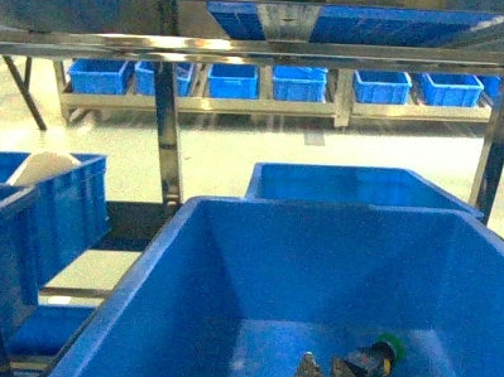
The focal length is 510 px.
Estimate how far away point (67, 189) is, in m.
0.863
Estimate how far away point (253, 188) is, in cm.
90.8
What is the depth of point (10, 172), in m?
1.049
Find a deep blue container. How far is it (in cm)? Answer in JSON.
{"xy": [277, 182], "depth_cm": 104.8}
